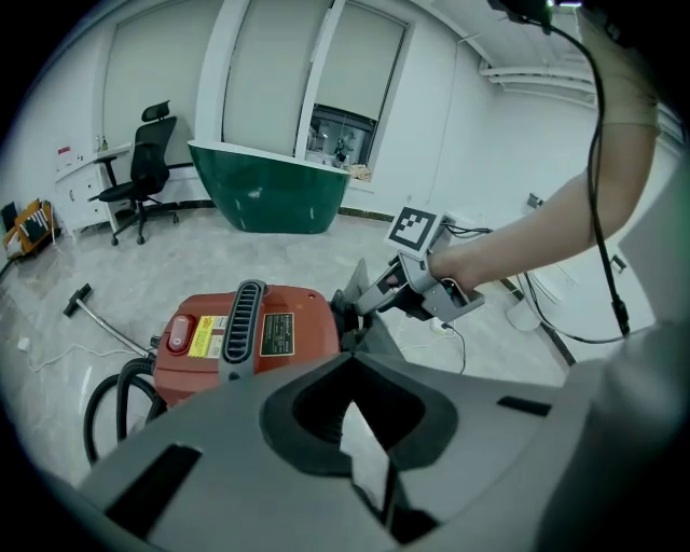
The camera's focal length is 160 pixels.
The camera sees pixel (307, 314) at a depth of 0.223 metres.
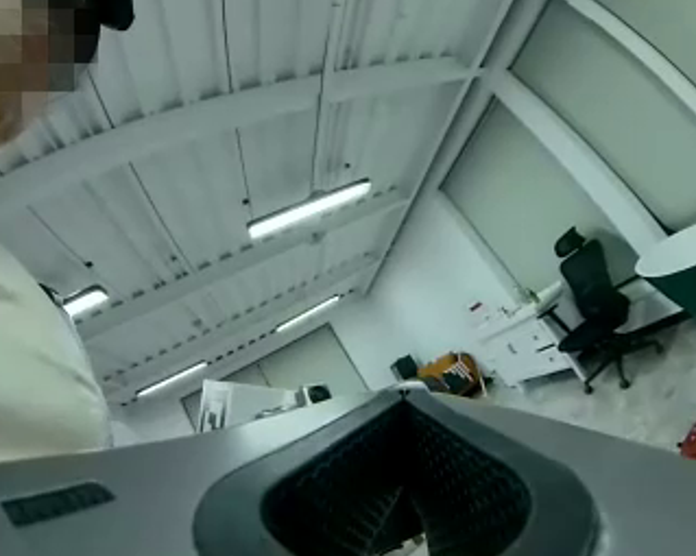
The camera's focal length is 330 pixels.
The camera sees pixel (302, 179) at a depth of 2.945 metres.
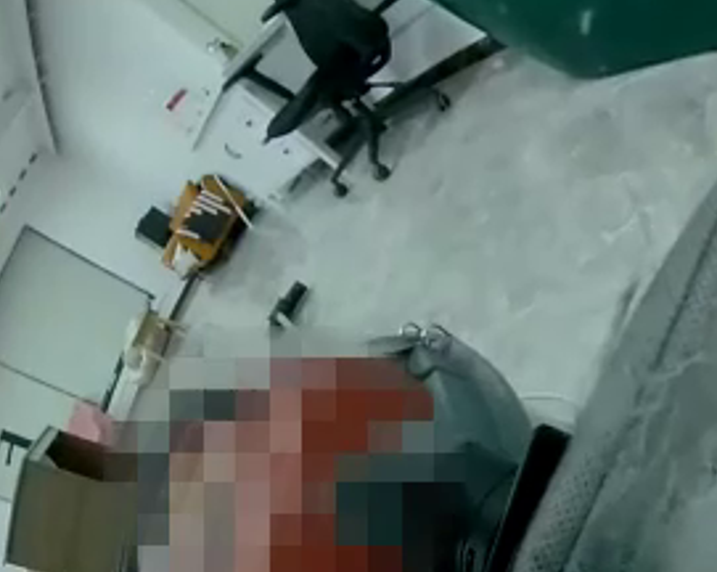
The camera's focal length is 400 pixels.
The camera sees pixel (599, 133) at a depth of 0.816 metres.
